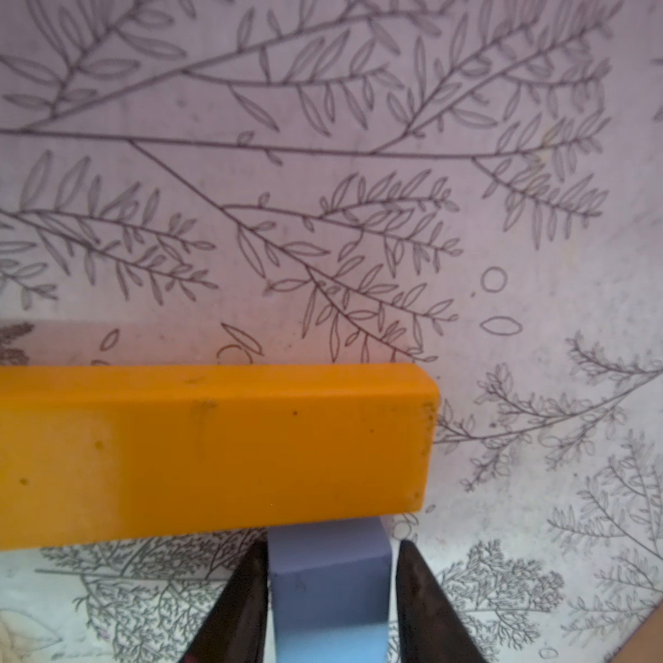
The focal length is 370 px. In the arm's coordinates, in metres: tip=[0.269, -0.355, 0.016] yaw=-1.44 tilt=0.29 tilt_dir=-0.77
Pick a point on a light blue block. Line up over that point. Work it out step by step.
Light blue block: at (329, 597)
Going straight down, the gripper lands at: (335, 553)
Error right in the picture ≈ -0.005 m
Error up in the picture ≈ 0.003 m
Picture right, in the arm's axes = (cos(yaw), sin(yaw)) = (cos(-1.44), sin(-1.44)) = (0.130, -0.991)
Picture up, in the arm's axes = (-sin(yaw), cos(yaw)) = (0.991, 0.130)
Move = error right × picture right + error up × picture up = -0.005 × (0.130, -0.991) + 0.003 × (0.991, 0.130) = (0.002, 0.005) m
Target = tip + move = (0.269, -0.355) + (0.002, 0.005) = (0.271, -0.350) m
Distance to move = √(0.002² + 0.005²) = 0.005 m
Lined up to begin with (within 0.02 m)? 0.005 < 0.02, so yes
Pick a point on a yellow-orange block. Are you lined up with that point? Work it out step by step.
Yellow-orange block: at (174, 453)
Going straight down, the gripper lands at: (335, 553)
Error right in the picture ≈ -0.032 m
Error up in the picture ≈ 0.039 m
Picture right, in the arm's axes = (cos(yaw), sin(yaw)) = (cos(-1.44), sin(-1.44)) = (0.130, -0.991)
Picture up, in the arm's axes = (-sin(yaw), cos(yaw)) = (0.991, 0.130)
Move = error right × picture right + error up × picture up = -0.032 × (0.130, -0.991) + 0.039 × (0.991, 0.130) = (0.034, 0.037) m
Target = tip + move = (0.269, -0.355) + (0.034, 0.037) = (0.303, -0.318) m
Distance to move = √(0.034² + 0.037²) = 0.050 m
Lined up (within 0.02 m)? 0.050 ≥ 0.02, so no
